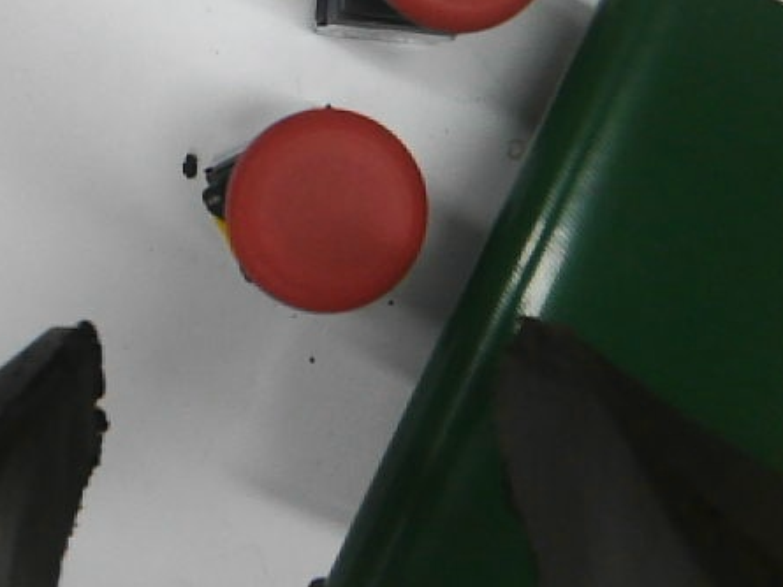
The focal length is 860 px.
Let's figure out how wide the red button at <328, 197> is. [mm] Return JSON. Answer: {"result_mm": 38}
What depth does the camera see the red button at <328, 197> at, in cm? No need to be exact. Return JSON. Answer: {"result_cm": 16}
